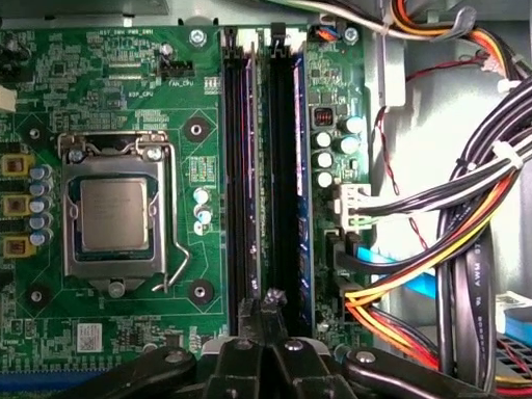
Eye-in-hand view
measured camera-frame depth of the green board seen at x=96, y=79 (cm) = 19.3
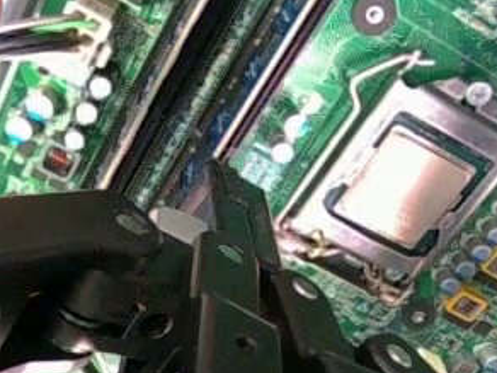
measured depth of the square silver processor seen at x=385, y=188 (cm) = 20.4
